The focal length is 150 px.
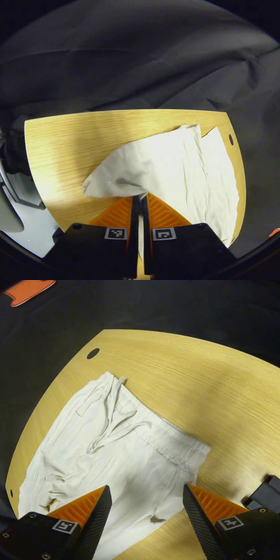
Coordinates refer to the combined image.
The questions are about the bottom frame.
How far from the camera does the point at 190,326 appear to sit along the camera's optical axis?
0.495 m

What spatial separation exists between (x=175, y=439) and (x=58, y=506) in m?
0.293

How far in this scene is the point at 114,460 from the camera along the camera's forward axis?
0.670 ft

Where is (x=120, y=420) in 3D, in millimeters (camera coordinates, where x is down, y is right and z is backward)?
(0, -29, -225)

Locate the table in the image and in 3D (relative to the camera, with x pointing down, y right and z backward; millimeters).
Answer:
(238, 395), at (-40, 133, -165)

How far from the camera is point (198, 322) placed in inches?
18.40

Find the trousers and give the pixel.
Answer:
[104, 450]

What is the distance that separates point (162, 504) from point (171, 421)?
12.3 cm

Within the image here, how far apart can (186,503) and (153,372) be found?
9.34 inches

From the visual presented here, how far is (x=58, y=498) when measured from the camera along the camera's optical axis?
22.8cm

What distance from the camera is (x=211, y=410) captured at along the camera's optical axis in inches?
6.96

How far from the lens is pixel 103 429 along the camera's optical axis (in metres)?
0.237

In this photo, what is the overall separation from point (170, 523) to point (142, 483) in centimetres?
7.2

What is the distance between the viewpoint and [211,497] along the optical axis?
100 millimetres

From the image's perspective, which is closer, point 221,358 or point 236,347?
point 221,358

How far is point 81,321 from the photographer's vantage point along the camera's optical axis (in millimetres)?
395

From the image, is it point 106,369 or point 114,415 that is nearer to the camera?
point 114,415

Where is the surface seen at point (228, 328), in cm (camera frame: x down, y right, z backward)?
(-48.7, 40.3, -45.2)

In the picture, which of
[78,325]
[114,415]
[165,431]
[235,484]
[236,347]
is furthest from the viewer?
[236,347]
